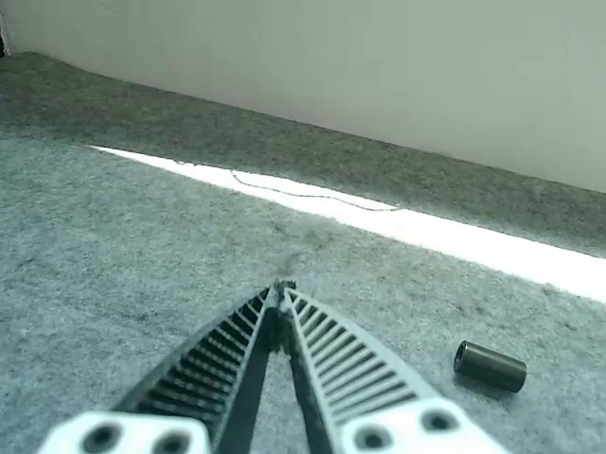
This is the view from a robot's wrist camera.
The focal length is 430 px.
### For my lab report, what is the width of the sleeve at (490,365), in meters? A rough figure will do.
0.02m.

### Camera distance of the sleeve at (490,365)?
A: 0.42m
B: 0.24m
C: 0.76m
B

